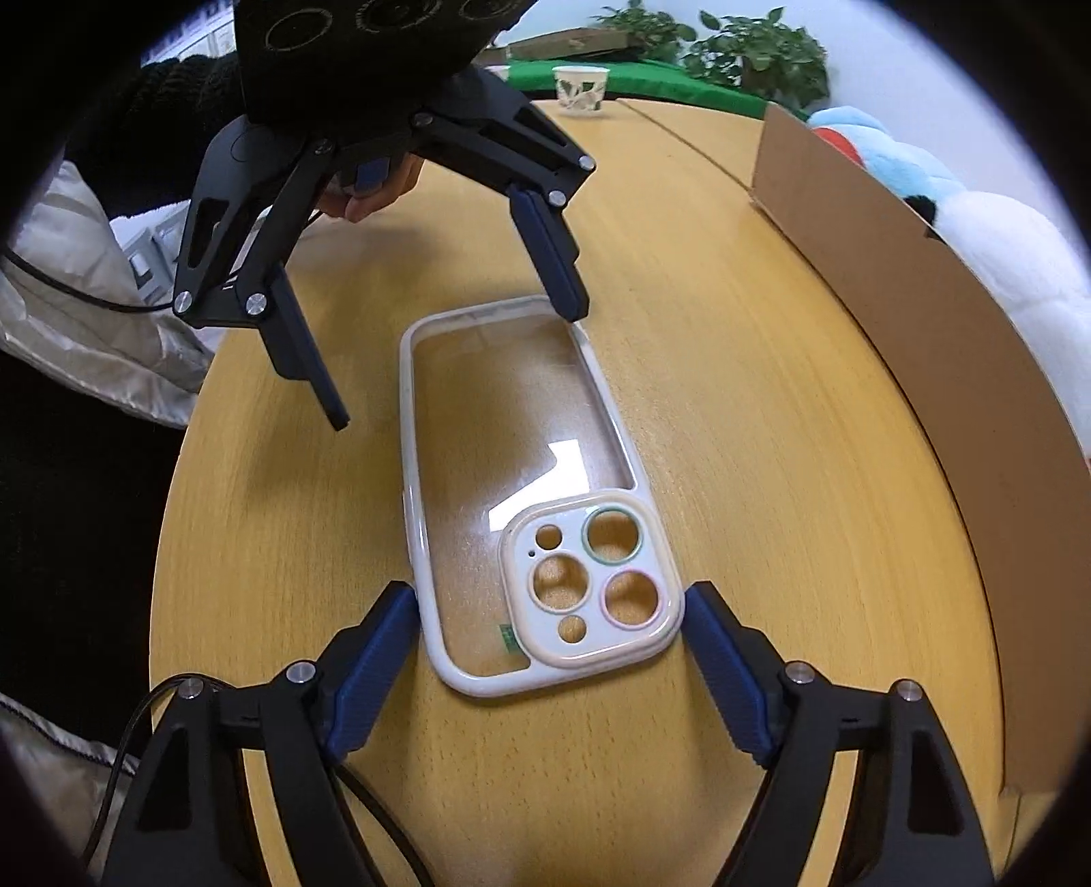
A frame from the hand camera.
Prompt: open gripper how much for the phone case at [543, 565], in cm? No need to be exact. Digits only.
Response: 8

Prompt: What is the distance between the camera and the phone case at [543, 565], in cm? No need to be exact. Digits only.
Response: 12

